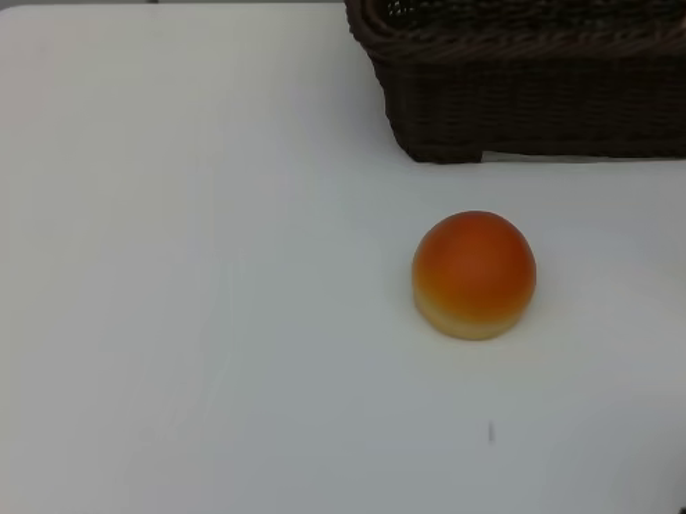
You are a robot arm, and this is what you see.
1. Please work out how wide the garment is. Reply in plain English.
I'd need a view that shows the garment, and this one doesn't.
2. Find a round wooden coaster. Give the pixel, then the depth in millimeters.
This image doesn't seem to have a round wooden coaster in it.
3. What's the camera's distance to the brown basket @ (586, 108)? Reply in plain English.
About 483 millimetres from the camera.
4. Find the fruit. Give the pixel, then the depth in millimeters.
(474, 275), 424 millimetres
